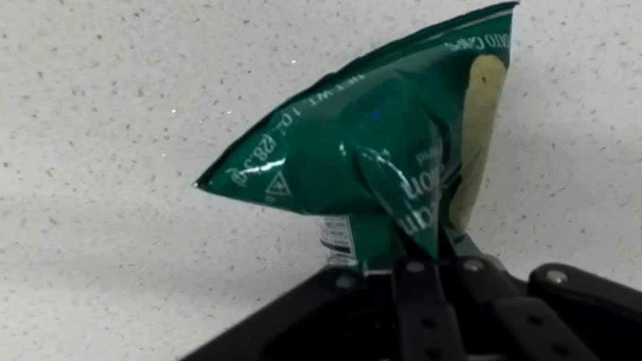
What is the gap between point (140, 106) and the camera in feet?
0.844

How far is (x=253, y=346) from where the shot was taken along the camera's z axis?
9.7 centimetres

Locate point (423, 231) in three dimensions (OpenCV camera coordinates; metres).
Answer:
(0.027, 0.013, 0.130)

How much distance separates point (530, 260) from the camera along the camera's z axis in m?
0.306

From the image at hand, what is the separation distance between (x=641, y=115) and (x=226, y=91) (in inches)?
8.78

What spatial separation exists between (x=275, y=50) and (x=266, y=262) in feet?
0.398

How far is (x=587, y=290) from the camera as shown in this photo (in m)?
0.112

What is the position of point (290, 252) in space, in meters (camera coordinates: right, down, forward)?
(-0.018, 0.042, 0.294)

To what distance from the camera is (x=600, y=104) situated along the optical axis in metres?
0.271

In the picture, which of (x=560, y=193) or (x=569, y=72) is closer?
(x=569, y=72)

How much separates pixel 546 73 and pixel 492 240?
99 mm

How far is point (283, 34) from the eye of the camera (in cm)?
24.8

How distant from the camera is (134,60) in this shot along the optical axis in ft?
0.816

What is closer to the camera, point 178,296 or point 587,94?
point 587,94

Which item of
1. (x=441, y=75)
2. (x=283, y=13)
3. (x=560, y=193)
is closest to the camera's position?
(x=441, y=75)

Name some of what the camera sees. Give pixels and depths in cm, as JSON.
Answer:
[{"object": "green chip pkt", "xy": [340, 153], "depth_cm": 12.6}]

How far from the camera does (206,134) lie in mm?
265

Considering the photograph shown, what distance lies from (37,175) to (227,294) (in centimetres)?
12.3
